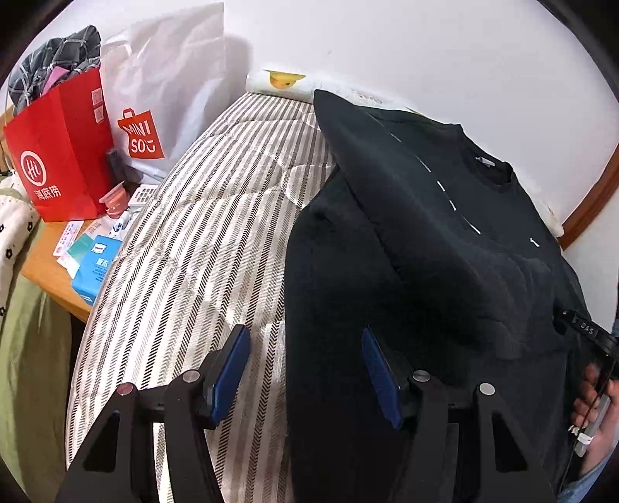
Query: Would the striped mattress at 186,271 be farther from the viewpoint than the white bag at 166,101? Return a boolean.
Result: False
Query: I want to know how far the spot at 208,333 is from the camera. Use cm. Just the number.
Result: 11.5
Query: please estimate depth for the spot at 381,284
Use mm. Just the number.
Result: 142
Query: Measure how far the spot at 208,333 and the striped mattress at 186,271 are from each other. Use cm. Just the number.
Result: 4.1
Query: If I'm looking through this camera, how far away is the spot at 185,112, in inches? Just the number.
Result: 10.7
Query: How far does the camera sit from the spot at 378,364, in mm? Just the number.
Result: 90
